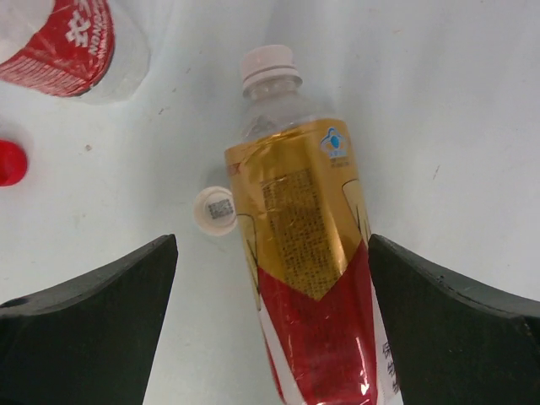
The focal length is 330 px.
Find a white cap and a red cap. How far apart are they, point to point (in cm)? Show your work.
White cap: at (214, 213), depth ~ 21.7 cm
Red cap: at (13, 162), depth ~ 22.0 cm
Offset in the image plane ~ 14.1 cm
Depth offset = 22.0 - 21.7 = 0.3 cm
Distance = sqrt(offset in the image plane**2 + depth offset**2) = sqrt(14.1**2 + 0.3**2) = 14.1 cm
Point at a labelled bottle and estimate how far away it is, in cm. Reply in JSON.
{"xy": [299, 200], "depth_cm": 13.8}
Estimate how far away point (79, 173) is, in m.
0.225
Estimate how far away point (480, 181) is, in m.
0.203
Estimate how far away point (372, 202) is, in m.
0.210
